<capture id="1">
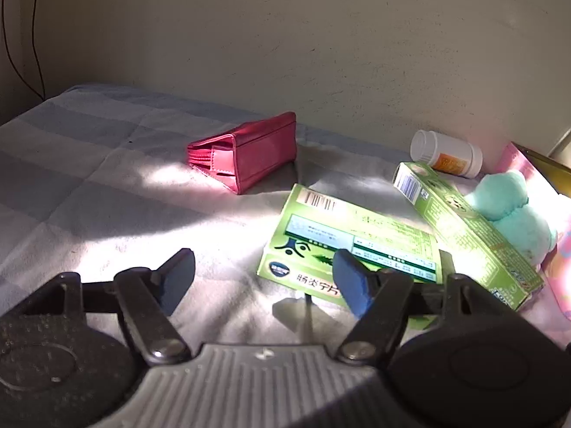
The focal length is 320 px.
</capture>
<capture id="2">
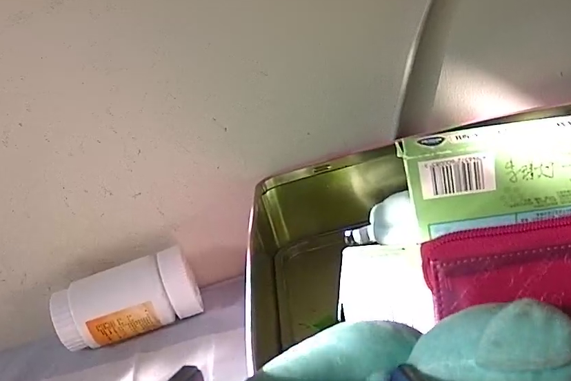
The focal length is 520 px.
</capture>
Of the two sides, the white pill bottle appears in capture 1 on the right.
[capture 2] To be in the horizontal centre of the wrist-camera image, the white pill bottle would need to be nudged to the right.
